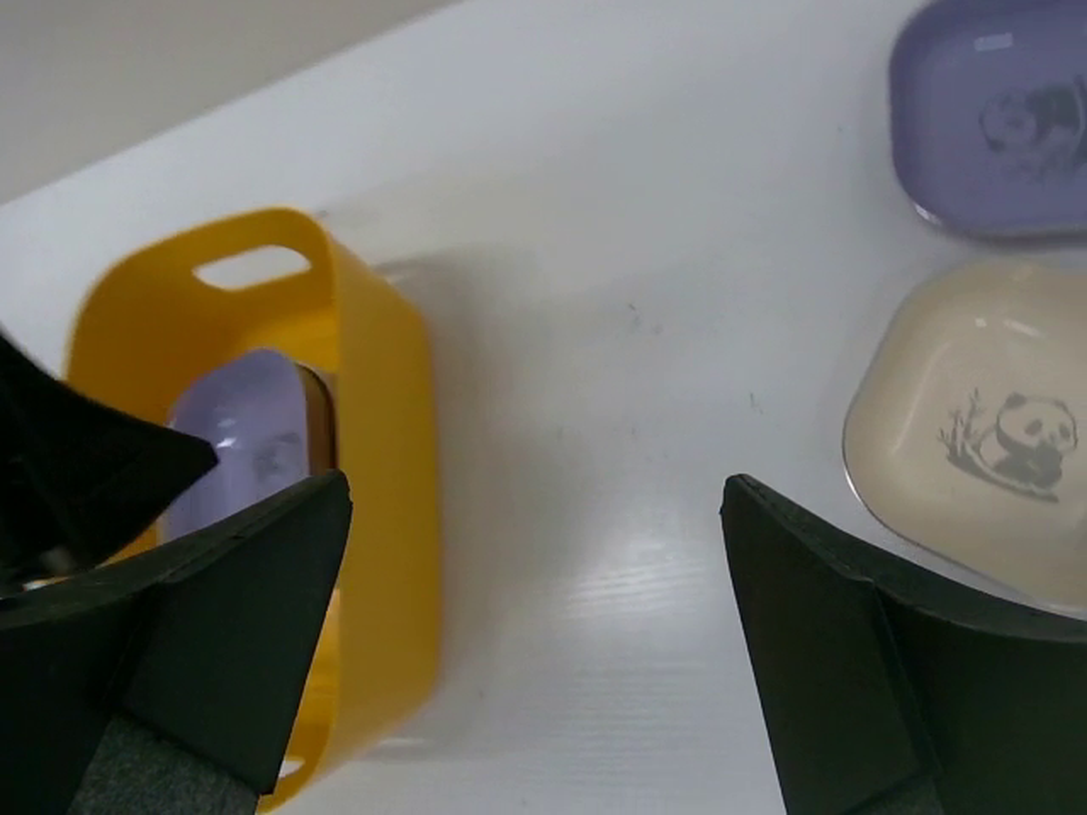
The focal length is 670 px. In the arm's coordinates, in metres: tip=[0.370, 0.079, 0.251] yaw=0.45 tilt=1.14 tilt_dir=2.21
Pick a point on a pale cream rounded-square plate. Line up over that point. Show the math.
Pale cream rounded-square plate: pixel (963, 445)
Where the gripper would land: (715, 531)
Gap right in the image ≈ 0.125 m
Gap up in the image ≈ 0.041 m
Image right, in the arm's axes = (cos(yaw), sin(yaw)) = (cos(0.45), sin(0.45)) = (0.900, 0.435)
Image up, in the arm's axes = (-sin(yaw), cos(yaw)) = (-0.435, 0.900)
Move = gap right · image right + gap up · image up = 0.125 · (0.900, 0.435) + 0.041 · (-0.435, 0.900) = (0.095, 0.091) m
Target = tip + move = (0.370, 0.079) + (0.095, 0.091) = (0.465, 0.170) m
Length of the move = √(0.095² + 0.091²) = 0.132 m
Lined up to begin with (within 0.02 m)? 0.132 ≥ 0.02, so no
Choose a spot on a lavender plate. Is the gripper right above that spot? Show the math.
Lavender plate: pixel (987, 72)
Where the gripper would land: (715, 531)
Gap right in the image ≈ 0.159 m
Gap up in the image ≈ 0.243 m
Image right, in the arm's axes = (cos(yaw), sin(yaw)) = (cos(0.45), sin(0.45)) = (0.900, 0.435)
Image up, in the arm's axes = (-sin(yaw), cos(yaw)) = (-0.435, 0.900)
Move = gap right · image right + gap up · image up = 0.159 · (0.900, 0.435) + 0.243 · (-0.435, 0.900) = (0.037, 0.288) m
Target = tip + move = (0.370, 0.079) + (0.037, 0.288) = (0.407, 0.367) m
Length of the move = √(0.037² + 0.288²) = 0.290 m
Lined up (within 0.02 m)? 0.290 ≥ 0.02, so no
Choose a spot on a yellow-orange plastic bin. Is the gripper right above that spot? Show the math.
Yellow-orange plastic bin: pixel (157, 326)
Where the gripper would land: (715, 531)
Gap right in the image ≈ -0.353 m
Gap up in the image ≈ 0.137 m
Image right, in the arm's axes = (cos(yaw), sin(yaw)) = (cos(0.45), sin(0.45)) = (0.900, 0.435)
Image up, in the arm's axes = (-sin(yaw), cos(yaw)) = (-0.435, 0.900)
Move = gap right · image right + gap up · image up = -0.353 · (0.900, 0.435) + 0.137 · (-0.435, 0.900) = (-0.377, -0.030) m
Target = tip + move = (0.370, 0.079) + (-0.377, -0.030) = (-0.007, 0.049) m
Length of the move = √((-0.377)² + (-0.030)²) = 0.378 m
Lined up (within 0.02 m)? 0.378 ≥ 0.02, so no
